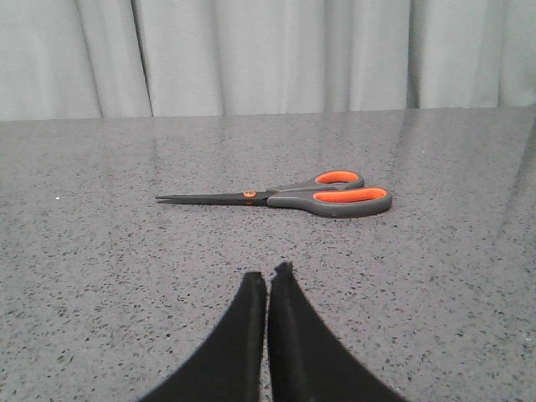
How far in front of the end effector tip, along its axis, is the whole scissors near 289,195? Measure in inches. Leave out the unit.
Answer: 9.0
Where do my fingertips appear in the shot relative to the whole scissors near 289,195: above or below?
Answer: below
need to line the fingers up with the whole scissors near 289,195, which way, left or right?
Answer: right
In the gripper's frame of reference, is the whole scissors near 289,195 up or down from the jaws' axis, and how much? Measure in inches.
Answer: down 2.4
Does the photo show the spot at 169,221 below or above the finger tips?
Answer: above
